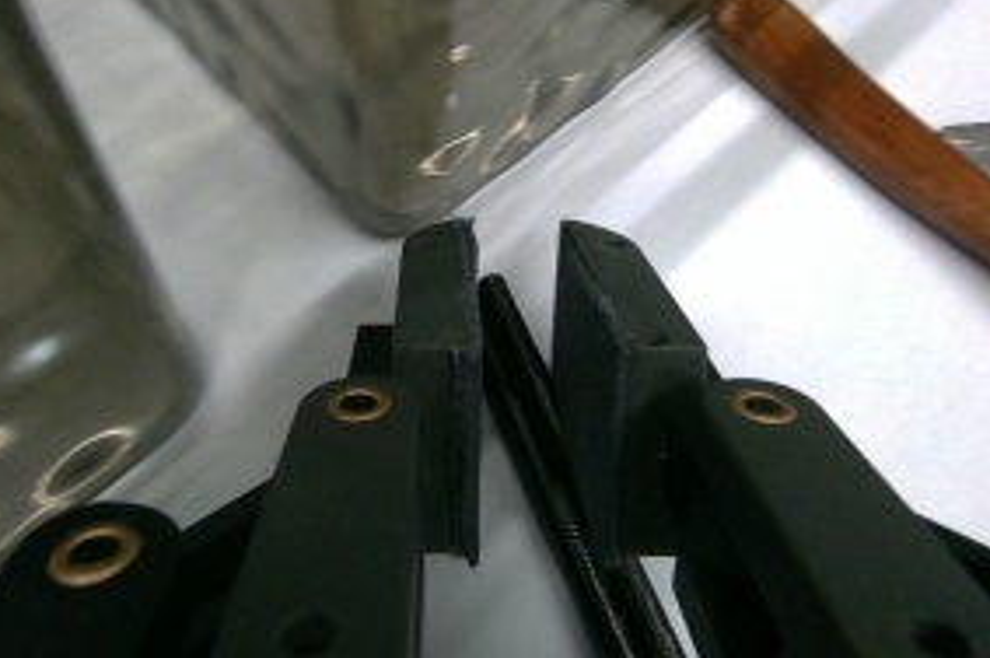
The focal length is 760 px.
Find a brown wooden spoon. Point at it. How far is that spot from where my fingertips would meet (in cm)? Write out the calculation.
Where the fingertips would meet: pixel (512, 289), depth: about 11.4 cm
Brown wooden spoon: pixel (774, 43), depth: about 13.8 cm
Ahead = object depth - fingertip depth = 13.8 - 11.4 = 2.4 cm
Right of the fingertips: about 5.0 cm
Down from the fingertips: about -4.3 cm
Total distance = sqrt(ahead^2 + right^2 + down^2) = sqrt(2.4^2 + 5.0^2 + (-4.3)^2) = 7.0 cm
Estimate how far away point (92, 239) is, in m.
0.065
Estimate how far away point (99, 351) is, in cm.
7.7
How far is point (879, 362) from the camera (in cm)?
11.8
